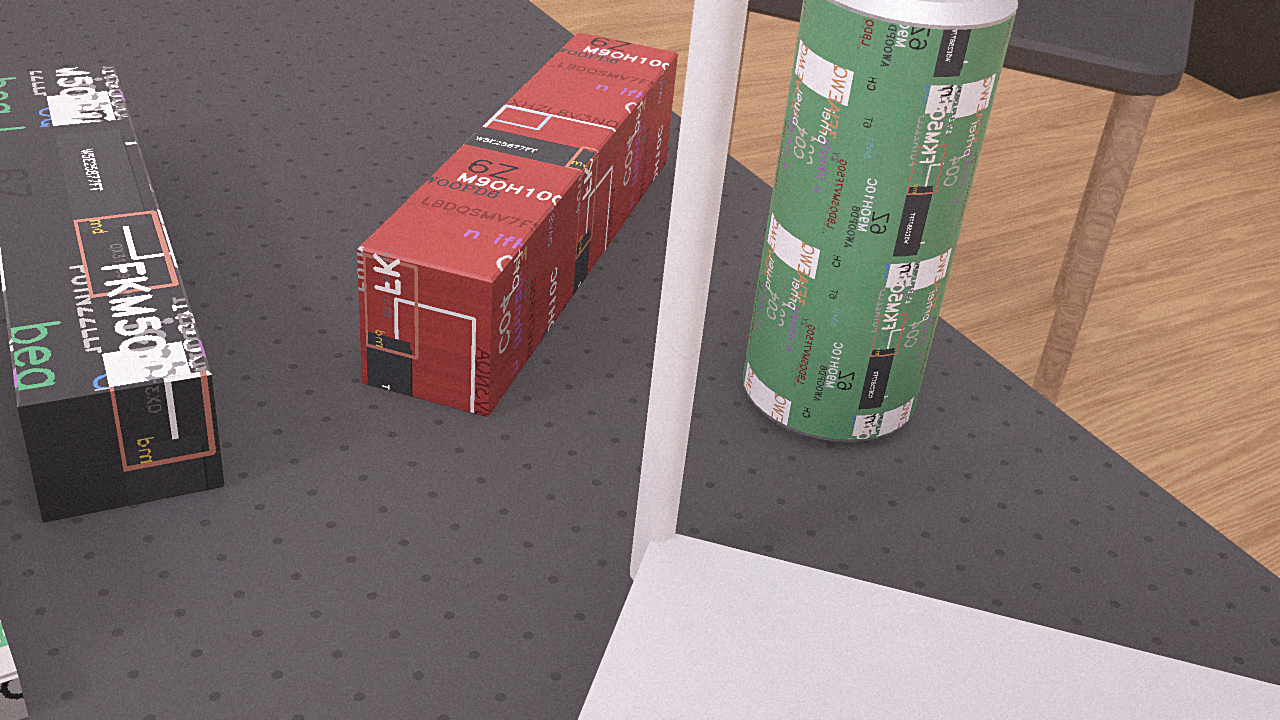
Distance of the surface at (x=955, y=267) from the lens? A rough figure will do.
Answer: ~178 centimeters
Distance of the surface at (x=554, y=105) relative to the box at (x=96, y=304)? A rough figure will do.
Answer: ~17 centimeters
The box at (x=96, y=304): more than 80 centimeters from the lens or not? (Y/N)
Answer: N
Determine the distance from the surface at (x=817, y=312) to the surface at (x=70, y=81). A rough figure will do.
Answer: ~27 centimeters
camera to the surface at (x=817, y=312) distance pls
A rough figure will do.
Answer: ~37 centimeters
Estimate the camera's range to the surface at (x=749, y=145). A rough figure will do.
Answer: ~203 centimeters
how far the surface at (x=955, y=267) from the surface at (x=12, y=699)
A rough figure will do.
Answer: ~161 centimeters
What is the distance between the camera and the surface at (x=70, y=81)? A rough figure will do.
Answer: ~46 centimeters
